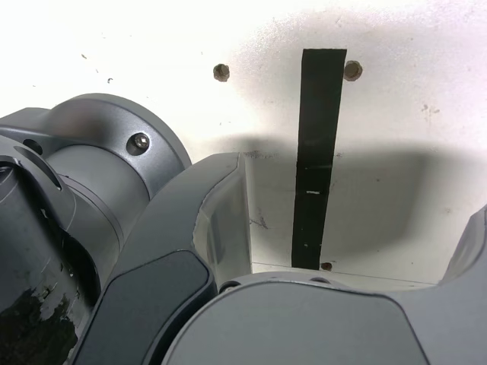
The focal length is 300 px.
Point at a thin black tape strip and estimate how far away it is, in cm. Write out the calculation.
Pixel: (316, 152)
Edge pixels: (298, 155), (332, 160)
Span in pixels = √((332 - 298)² + (160 - 155)²) = 34 px
True span ≈ 2.0 cm
Distance = focal length · true span / span in pixels = 300 · 2.0 / 34 = 17.6 cm
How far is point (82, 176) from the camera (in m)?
0.14
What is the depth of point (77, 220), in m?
0.13
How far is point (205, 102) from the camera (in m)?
0.16
